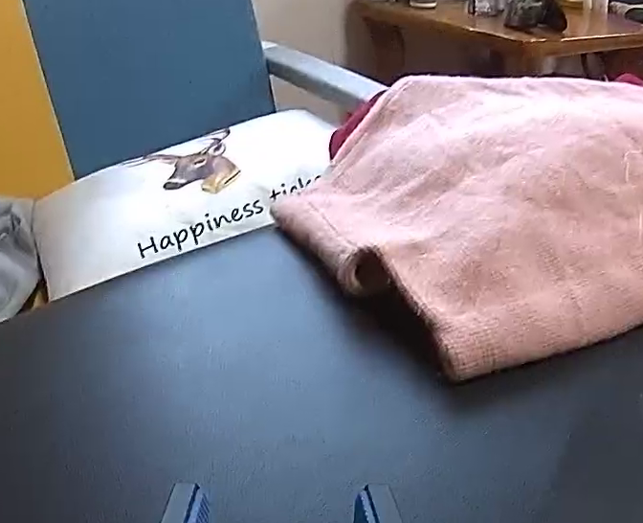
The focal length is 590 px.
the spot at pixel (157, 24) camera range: 0.874 metres
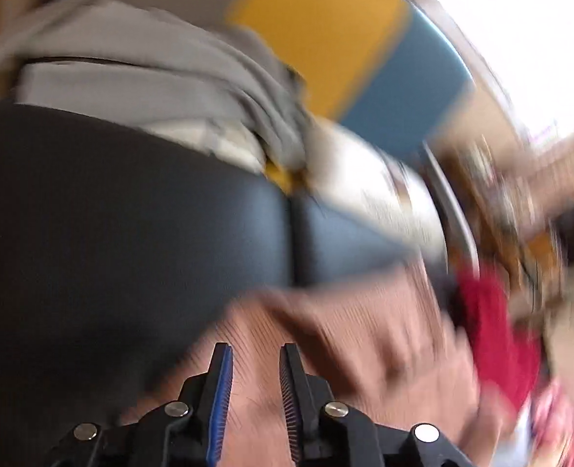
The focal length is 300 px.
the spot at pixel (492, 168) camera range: 1.280 metres
